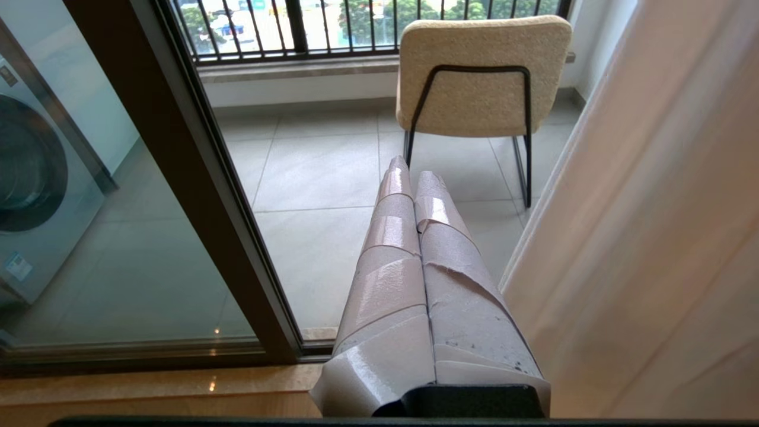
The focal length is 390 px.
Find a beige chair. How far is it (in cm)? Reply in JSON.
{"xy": [483, 77], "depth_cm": 128.0}
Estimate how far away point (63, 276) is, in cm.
87.5
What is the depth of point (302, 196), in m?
1.808
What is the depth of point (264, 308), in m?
0.969
